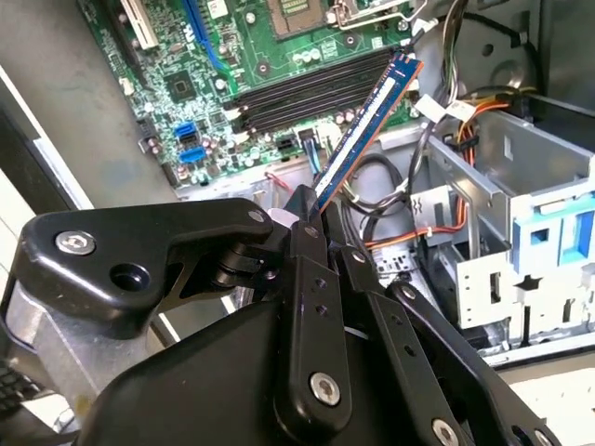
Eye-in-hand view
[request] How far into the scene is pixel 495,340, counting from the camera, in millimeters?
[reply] Somewhere near 282 millimeters.
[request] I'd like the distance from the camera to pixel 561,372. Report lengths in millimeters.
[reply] I'd estimate 275 millimeters.
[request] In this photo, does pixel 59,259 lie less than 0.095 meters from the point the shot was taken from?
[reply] Yes
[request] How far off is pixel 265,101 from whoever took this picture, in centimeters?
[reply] Looks like 31.5 centimeters.
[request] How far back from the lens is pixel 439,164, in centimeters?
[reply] I'd say 33.0 centimeters.
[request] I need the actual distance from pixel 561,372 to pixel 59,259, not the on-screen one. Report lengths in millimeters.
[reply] My estimate is 339 millimeters.
